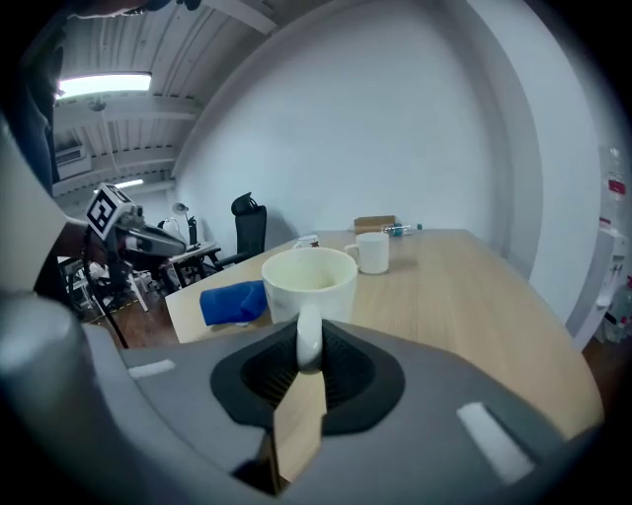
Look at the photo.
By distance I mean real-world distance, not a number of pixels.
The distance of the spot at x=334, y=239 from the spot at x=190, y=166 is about 3145mm.
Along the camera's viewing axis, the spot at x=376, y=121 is 665mm out.
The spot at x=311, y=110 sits 819mm from the camera.
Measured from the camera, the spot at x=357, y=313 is 257mm away.
